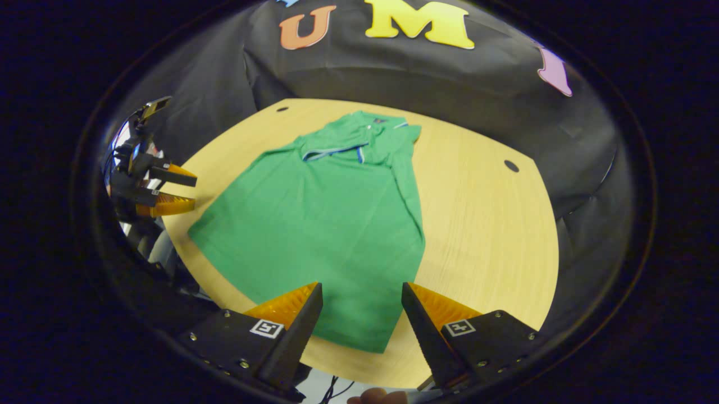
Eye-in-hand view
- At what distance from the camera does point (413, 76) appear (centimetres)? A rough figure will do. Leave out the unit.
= 41
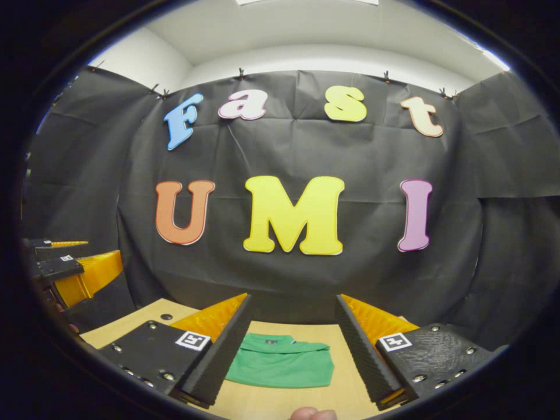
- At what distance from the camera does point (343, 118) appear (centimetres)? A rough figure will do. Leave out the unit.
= 70
